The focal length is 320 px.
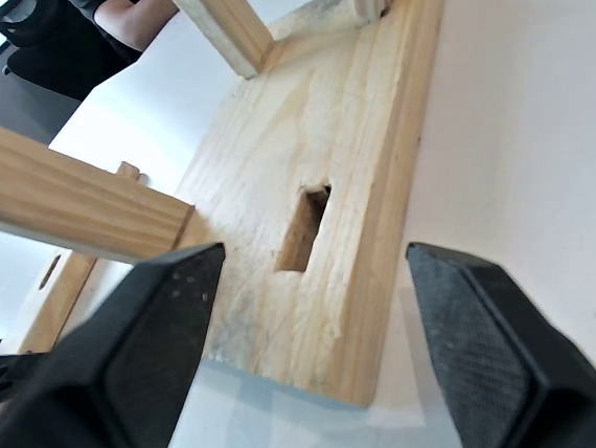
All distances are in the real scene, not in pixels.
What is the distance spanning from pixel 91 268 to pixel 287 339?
22.9 centimetres

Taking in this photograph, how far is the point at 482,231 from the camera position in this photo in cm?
10.4

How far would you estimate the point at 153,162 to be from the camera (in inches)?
12.52

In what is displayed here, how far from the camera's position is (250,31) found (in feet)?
0.69

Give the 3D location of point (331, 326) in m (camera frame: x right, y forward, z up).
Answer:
(0.010, 0.090, -0.029)

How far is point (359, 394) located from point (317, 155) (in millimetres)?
89

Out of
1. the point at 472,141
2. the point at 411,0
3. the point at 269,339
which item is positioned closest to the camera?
the point at 269,339

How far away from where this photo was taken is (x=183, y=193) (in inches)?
7.35

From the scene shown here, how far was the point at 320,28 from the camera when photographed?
19.6 cm

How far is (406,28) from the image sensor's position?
0.15 metres

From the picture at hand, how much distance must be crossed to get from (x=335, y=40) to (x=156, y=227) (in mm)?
136

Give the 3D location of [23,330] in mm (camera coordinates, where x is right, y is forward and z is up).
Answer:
(-199, 230, -77)

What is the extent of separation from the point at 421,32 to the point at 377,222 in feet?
0.34

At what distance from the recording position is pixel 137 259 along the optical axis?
0.15m

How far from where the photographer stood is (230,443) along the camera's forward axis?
11.3 centimetres

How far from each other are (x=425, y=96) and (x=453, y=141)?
0.105ft

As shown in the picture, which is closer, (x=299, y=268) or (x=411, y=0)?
(x=299, y=268)

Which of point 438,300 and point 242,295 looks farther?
point 242,295

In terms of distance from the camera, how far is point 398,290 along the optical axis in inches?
4.32

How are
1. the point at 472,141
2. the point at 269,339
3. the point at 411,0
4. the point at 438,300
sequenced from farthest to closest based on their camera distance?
the point at 411,0 > the point at 472,141 > the point at 269,339 > the point at 438,300

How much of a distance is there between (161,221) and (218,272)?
0.265 ft

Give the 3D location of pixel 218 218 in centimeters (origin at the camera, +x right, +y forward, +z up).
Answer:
(-3.8, 15.1, 0.3)
